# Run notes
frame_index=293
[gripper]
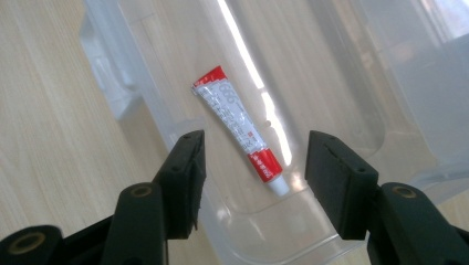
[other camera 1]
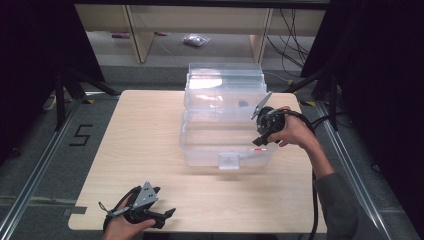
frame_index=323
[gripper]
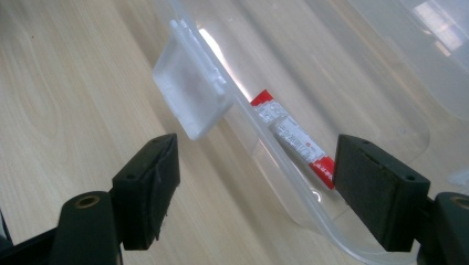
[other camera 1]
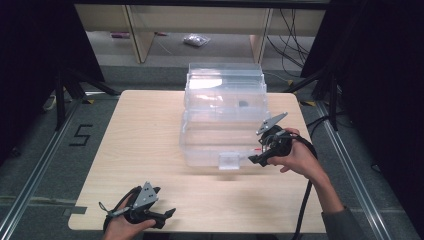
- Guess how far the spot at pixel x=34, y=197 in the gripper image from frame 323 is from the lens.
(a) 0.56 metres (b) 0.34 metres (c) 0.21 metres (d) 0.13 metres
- (c) 0.21 metres
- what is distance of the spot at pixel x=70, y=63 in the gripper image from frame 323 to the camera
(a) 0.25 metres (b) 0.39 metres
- (a) 0.25 metres
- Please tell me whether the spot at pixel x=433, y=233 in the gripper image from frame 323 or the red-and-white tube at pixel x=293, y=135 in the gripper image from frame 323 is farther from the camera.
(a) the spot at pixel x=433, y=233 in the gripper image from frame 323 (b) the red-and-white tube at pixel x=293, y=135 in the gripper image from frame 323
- (b) the red-and-white tube at pixel x=293, y=135 in the gripper image from frame 323
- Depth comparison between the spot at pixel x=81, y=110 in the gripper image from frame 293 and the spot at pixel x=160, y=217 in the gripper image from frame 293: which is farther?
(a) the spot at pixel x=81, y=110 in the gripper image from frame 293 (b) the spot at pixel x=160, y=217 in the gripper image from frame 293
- (a) the spot at pixel x=81, y=110 in the gripper image from frame 293
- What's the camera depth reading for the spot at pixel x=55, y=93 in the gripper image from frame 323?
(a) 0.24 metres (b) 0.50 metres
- (a) 0.24 metres
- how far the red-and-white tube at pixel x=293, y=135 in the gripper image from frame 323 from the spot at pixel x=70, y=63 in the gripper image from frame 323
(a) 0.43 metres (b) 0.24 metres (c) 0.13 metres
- (b) 0.24 metres
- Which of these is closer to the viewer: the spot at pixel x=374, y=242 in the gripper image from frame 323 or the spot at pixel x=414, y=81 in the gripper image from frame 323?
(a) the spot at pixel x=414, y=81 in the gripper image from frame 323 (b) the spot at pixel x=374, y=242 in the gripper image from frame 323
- (b) the spot at pixel x=374, y=242 in the gripper image from frame 323
